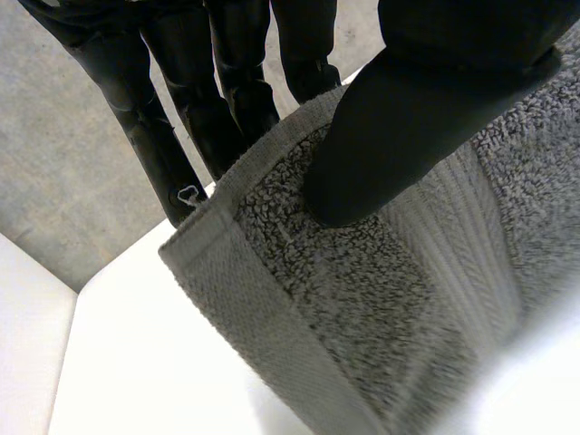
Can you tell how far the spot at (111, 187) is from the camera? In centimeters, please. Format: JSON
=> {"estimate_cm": 67.1}
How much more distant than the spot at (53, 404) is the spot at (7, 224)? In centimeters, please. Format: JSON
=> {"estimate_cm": 19.6}
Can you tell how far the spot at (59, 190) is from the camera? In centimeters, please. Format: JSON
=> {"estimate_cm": 63.8}
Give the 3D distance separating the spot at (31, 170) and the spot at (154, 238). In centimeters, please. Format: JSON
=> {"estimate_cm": 23.5}
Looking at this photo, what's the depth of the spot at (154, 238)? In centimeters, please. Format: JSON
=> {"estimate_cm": 67.1}
